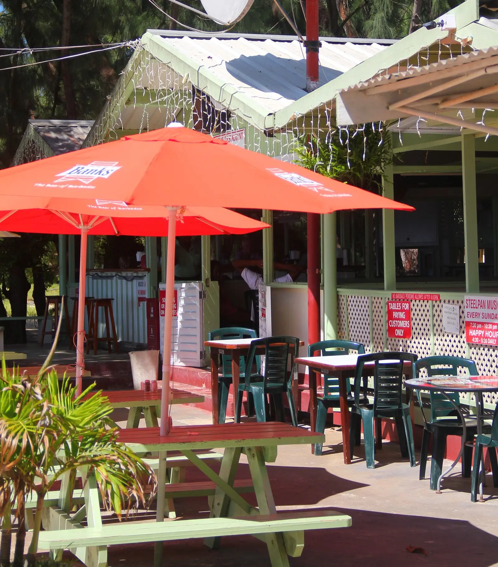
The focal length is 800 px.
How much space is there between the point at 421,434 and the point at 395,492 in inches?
61.5

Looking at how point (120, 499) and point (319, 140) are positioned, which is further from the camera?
point (319, 140)

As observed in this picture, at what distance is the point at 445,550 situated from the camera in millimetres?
4742

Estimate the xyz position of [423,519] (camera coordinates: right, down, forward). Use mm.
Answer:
(1174, 1583, 5352)

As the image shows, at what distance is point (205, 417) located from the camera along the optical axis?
9.43m

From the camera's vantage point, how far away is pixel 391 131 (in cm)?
842

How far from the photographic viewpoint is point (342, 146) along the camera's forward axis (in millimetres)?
8109

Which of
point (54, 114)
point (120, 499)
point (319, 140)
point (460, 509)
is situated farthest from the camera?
point (54, 114)

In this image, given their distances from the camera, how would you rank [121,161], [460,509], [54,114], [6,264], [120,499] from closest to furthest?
[120,499] → [121,161] → [460,509] → [6,264] → [54,114]

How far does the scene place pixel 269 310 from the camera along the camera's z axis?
1027 centimetres

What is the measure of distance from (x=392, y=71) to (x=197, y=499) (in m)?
3.57

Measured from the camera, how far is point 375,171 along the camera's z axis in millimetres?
8289

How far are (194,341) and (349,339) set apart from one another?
3.07 m

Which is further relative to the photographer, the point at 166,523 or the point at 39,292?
the point at 39,292

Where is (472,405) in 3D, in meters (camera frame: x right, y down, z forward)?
(1.92, 1.05, 6.86)

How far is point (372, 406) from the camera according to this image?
7004 mm

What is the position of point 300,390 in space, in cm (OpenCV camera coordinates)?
(59, 123, 912)

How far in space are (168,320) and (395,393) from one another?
9.35 feet

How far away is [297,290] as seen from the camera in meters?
9.90

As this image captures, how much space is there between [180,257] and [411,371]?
590 centimetres

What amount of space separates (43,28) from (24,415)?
56.2 ft

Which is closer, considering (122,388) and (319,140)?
(319,140)

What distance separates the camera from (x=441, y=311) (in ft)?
24.3
